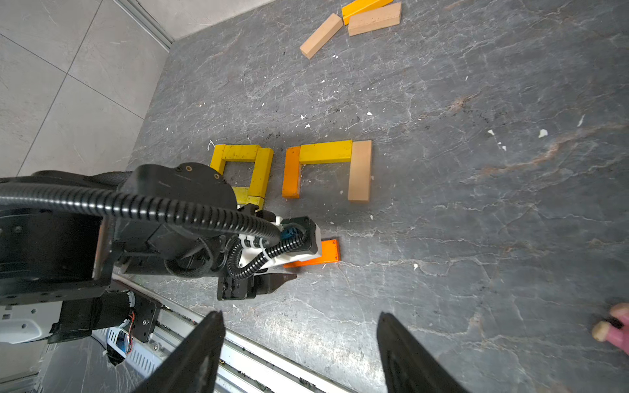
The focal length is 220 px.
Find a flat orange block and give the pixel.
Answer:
[326,252]

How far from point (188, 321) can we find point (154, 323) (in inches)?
3.38

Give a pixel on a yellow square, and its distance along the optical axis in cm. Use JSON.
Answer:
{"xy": [238, 153], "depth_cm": 44.7}

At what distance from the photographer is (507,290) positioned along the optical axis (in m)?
0.235

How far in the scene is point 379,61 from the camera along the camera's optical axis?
38.1 cm

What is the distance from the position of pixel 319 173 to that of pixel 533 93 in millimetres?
289

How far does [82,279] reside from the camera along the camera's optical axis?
6.05 inches

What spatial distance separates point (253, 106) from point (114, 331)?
0.541 m

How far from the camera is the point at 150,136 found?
0.649 metres

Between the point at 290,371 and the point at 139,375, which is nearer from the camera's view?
the point at 290,371

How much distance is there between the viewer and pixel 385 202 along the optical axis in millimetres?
313

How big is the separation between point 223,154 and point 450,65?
1.393ft

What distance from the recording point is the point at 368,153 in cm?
32.8

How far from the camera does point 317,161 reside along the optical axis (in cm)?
36.7

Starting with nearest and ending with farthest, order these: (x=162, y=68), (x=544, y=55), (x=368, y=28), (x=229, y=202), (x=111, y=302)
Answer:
1. (x=229, y=202)
2. (x=544, y=55)
3. (x=368, y=28)
4. (x=111, y=302)
5. (x=162, y=68)

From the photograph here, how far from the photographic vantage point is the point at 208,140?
52.2 cm

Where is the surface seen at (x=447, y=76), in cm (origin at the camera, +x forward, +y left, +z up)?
(32.4, -21.4, 16.6)

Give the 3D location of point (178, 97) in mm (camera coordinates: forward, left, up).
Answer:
(641, 365, 270)

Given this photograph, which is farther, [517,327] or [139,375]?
[139,375]
